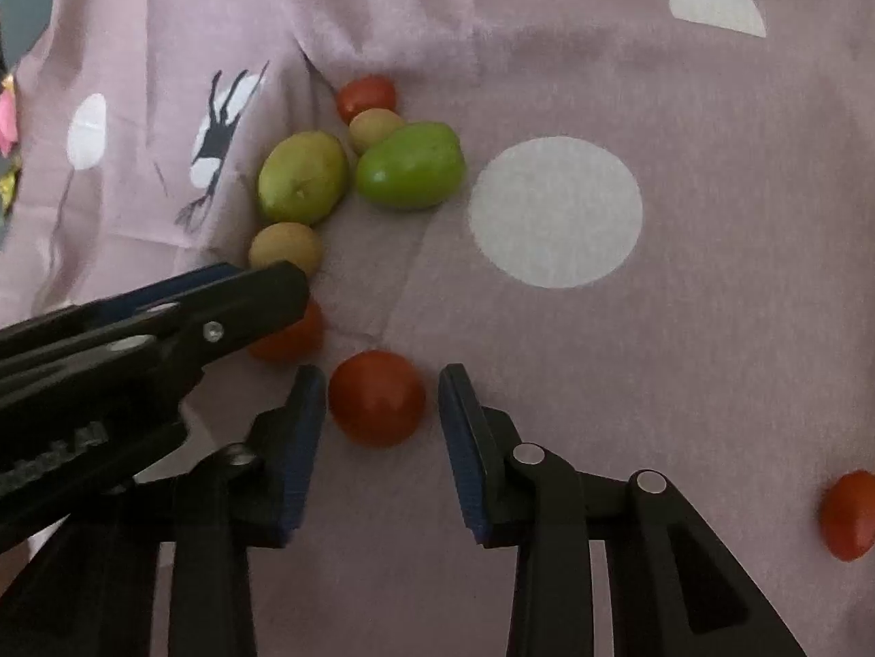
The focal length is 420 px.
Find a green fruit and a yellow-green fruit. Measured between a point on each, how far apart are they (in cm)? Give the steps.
Green fruit: at (416, 167), depth ~ 14.5 cm
Yellow-green fruit: at (287, 241), depth ~ 15.2 cm
Gap across the image ~ 5.3 cm
Depth gap = 15.2 - 14.5 = 0.7 cm
Total distance = sqrt(gap across the image**2 + depth gap**2) = sqrt(5.3**2 + 0.7**2) = 5.3 cm
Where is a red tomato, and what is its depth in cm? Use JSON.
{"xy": [374, 395], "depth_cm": 10.7}
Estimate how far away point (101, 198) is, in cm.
27.1
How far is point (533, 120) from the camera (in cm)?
16.8
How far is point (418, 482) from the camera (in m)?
0.116
